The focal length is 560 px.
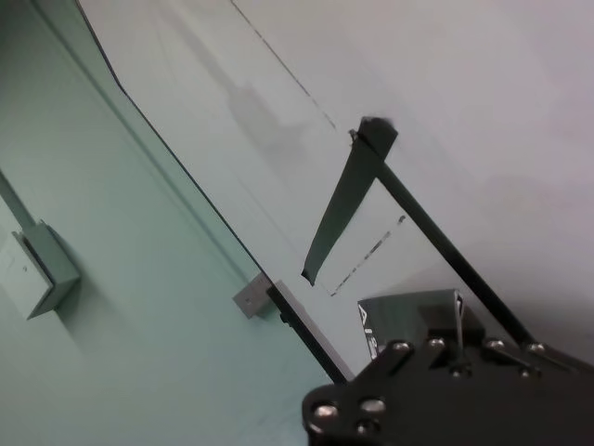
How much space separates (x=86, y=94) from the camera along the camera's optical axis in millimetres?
1819

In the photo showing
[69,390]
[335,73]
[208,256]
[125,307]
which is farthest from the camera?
[69,390]

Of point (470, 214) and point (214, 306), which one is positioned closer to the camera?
point (470, 214)

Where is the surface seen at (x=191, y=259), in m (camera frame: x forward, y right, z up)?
(1.778, -0.359, -0.092)

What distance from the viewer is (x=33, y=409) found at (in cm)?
230.7

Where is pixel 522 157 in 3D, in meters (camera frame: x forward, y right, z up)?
(0.144, 0.055, 0.019)

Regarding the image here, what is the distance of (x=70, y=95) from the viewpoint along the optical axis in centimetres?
185.1

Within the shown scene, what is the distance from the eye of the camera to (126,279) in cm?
191.4

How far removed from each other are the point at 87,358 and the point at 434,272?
207.8 cm

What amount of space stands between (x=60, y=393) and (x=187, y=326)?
29.41 inches

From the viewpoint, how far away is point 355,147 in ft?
0.76

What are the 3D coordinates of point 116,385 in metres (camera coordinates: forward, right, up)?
(2.041, -0.680, -0.556)

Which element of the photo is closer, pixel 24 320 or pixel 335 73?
pixel 335 73

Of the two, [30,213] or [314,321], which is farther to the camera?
[30,213]

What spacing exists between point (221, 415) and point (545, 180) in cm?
184.4

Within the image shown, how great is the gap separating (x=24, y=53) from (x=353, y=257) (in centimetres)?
193.3

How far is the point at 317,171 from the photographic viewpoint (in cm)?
29.9

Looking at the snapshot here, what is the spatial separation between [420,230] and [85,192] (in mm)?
1867

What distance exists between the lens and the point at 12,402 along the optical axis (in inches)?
93.24

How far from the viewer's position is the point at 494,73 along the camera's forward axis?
0.439 feet

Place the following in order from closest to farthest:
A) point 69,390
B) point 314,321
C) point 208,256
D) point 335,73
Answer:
point 335,73 → point 314,321 → point 208,256 → point 69,390

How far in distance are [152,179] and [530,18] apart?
5.735 ft

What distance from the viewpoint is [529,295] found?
7.38 inches
